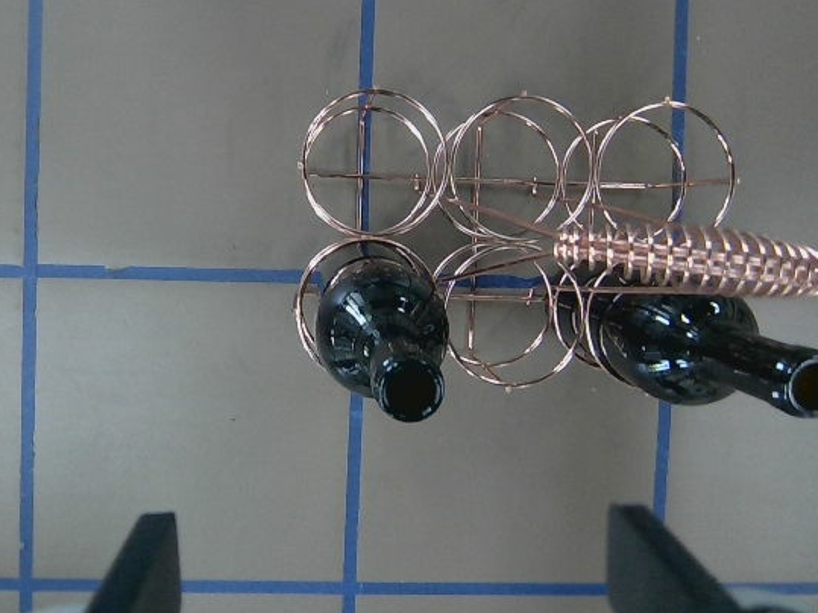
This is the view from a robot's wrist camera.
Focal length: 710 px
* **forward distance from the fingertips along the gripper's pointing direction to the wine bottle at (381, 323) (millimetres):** 188
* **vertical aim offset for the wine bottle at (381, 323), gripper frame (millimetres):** up 8
